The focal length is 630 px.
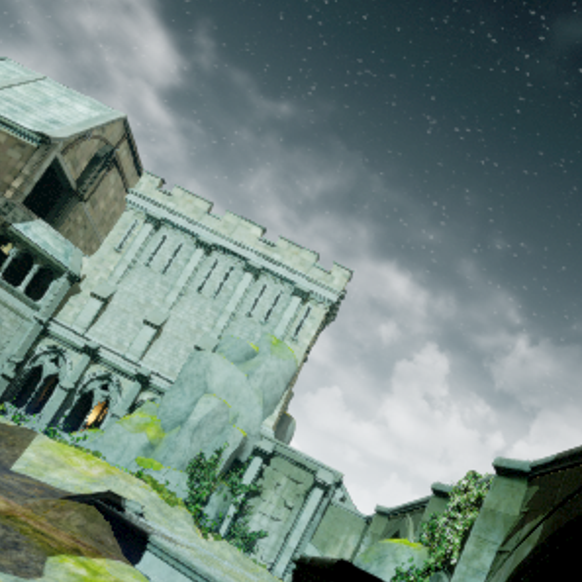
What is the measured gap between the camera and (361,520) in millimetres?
31161

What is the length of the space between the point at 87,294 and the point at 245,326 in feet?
29.9

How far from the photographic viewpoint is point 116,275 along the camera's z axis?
36.0 meters

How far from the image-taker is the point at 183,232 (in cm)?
3754

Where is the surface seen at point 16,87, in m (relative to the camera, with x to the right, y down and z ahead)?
(-16.93, -12.21, 40.42)

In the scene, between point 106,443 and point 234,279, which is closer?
point 106,443

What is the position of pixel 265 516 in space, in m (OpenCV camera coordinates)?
(-1.33, 11.59, 30.72)

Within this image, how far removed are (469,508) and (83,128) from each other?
1267 inches

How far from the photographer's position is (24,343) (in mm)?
33321

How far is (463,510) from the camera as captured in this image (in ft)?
49.7

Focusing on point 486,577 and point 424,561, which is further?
point 424,561

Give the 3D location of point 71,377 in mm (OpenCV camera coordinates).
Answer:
(-11807, 4756, 33109)

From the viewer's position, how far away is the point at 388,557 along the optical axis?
1587 centimetres

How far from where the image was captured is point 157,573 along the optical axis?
13.1 metres

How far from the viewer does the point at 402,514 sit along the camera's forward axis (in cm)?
2336

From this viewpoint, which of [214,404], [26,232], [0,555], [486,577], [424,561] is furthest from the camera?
[26,232]

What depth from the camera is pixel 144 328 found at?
113 feet

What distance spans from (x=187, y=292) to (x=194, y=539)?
15650mm

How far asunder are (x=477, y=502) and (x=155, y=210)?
27.7m

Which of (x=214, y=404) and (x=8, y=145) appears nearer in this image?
(x=214, y=404)

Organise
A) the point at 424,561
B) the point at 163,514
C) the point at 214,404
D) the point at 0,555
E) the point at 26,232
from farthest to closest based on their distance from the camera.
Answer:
the point at 26,232
the point at 214,404
the point at 163,514
the point at 424,561
the point at 0,555

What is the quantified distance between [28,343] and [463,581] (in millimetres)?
27830

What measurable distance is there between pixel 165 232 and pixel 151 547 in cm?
2597
